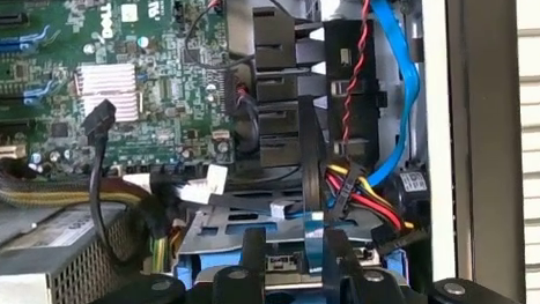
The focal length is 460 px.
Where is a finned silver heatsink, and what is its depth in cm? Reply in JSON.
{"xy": [111, 83], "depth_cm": 34.9}
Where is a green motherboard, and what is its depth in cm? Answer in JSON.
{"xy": [10, 44], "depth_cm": 34.6}
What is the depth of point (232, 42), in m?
0.365
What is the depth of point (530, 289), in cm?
39.9
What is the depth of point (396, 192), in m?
0.243
